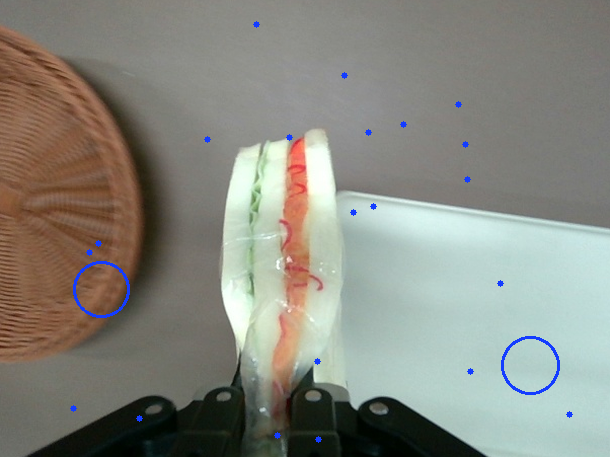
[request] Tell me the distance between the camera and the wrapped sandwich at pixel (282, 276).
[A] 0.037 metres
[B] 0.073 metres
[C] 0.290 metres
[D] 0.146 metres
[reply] D
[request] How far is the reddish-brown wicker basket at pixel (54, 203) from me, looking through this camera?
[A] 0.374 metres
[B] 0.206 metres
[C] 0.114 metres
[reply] A
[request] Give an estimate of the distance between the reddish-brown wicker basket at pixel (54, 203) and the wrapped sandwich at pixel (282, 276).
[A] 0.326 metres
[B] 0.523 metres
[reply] A
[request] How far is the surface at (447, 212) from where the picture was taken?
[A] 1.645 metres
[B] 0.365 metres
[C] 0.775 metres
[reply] B
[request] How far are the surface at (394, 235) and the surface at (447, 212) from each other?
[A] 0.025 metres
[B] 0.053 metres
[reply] B
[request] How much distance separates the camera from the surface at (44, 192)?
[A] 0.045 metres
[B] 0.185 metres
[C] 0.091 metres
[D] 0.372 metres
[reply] D
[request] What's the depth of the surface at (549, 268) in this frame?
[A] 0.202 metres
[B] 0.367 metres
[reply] B
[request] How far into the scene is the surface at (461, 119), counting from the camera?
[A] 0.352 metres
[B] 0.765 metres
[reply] A
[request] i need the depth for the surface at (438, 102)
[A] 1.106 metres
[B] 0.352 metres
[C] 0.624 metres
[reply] B
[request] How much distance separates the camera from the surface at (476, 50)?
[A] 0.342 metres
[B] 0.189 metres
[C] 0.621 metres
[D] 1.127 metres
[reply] A
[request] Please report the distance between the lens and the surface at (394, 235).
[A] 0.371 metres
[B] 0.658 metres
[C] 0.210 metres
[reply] A
